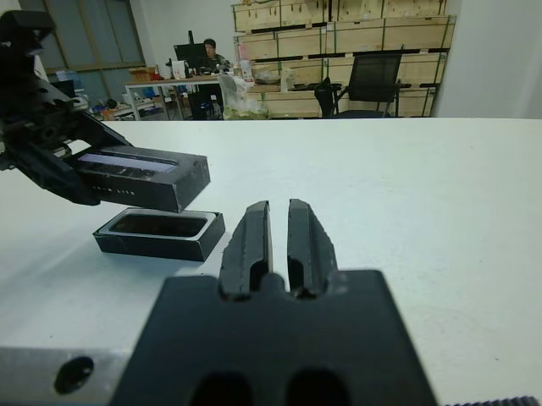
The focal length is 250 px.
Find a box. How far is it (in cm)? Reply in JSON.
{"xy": [157, 236], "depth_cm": 21.8}
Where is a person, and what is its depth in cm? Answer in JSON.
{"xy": [208, 51], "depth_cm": 354.8}
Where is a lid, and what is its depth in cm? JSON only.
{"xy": [140, 178], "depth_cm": 19.5}
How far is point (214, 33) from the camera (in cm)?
378.0
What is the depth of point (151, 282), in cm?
20.2
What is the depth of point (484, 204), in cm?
27.1
